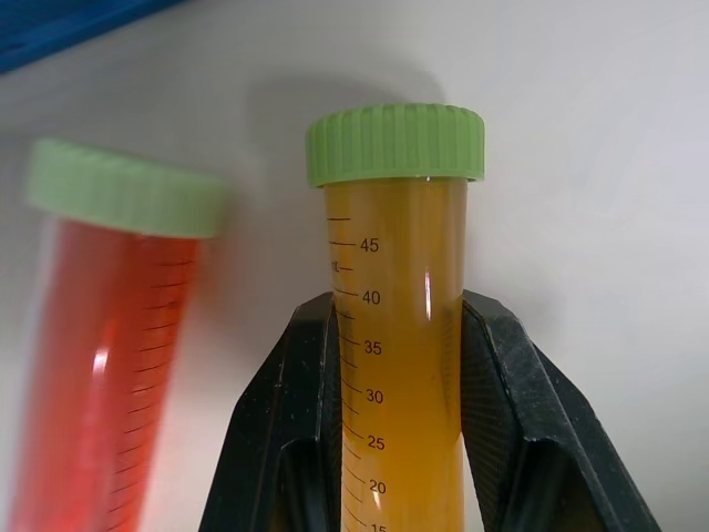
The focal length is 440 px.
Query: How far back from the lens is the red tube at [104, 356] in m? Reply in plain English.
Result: I'd say 0.093 m.
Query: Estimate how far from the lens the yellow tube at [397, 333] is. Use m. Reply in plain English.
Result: It's about 0.080 m away.
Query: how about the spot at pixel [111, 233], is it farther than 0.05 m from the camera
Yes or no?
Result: Yes
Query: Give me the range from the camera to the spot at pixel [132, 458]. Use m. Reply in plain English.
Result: About 0.104 m.
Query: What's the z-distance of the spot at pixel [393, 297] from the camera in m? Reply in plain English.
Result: Estimated at 0.079 m.
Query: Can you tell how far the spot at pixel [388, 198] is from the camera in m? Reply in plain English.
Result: The spot at pixel [388, 198] sits about 0.077 m away.
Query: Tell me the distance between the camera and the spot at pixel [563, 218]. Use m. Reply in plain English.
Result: Somewhere near 0.100 m.
